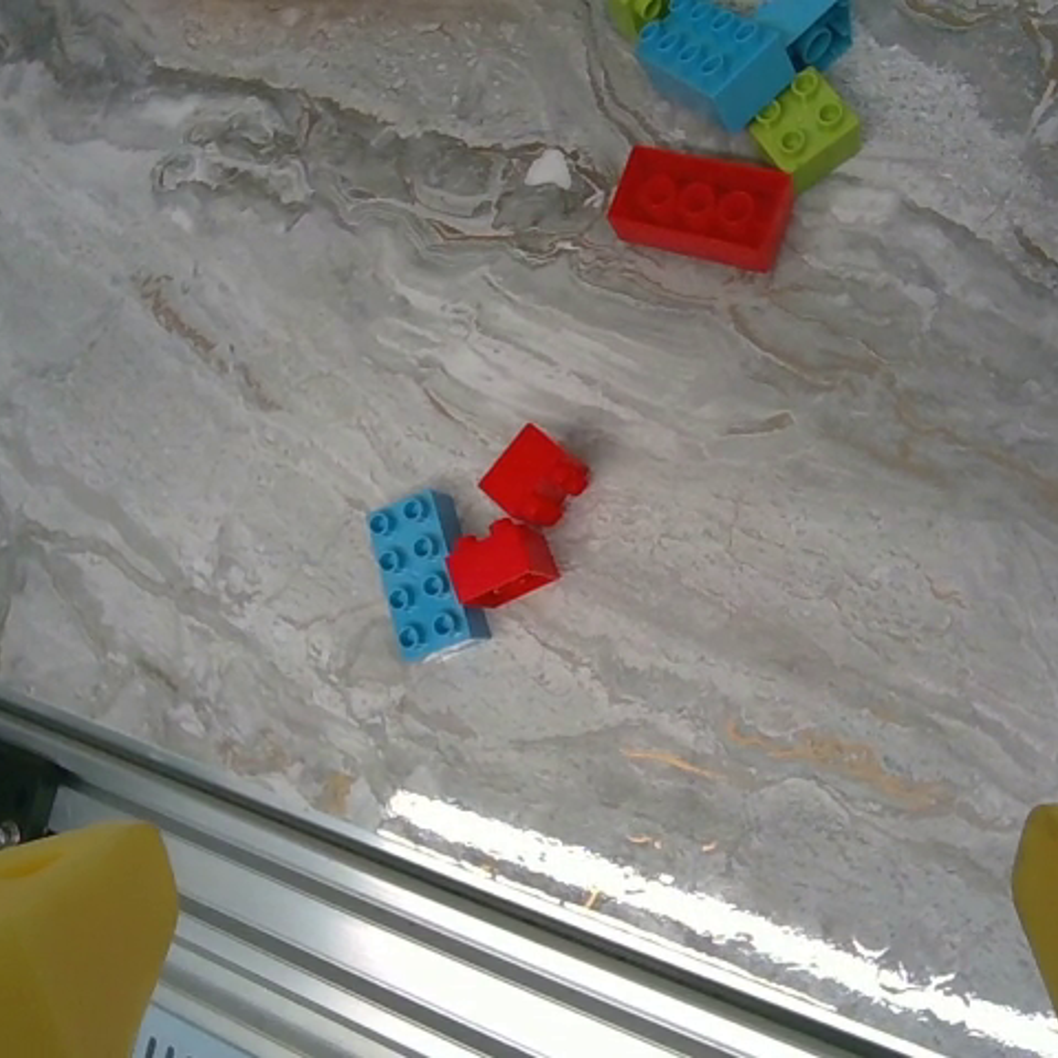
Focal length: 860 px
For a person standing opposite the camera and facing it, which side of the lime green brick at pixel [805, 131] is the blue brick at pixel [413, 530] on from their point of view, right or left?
Right
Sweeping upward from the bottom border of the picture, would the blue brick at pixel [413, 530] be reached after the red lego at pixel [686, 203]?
No
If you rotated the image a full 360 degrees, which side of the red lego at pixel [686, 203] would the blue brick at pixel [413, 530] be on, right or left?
Left
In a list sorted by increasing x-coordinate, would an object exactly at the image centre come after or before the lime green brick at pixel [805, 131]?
Before
